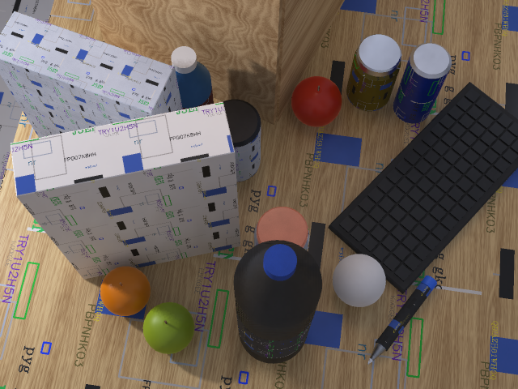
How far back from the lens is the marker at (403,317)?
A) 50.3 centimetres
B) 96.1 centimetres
B

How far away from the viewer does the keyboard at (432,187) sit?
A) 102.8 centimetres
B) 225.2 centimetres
A

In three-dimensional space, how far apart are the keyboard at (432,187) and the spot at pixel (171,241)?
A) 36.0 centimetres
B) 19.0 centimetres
A

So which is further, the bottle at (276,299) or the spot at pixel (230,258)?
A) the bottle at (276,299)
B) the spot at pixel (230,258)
B

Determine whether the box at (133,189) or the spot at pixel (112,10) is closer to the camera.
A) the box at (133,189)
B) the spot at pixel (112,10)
A

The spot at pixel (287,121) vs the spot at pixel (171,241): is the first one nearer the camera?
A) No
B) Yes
A

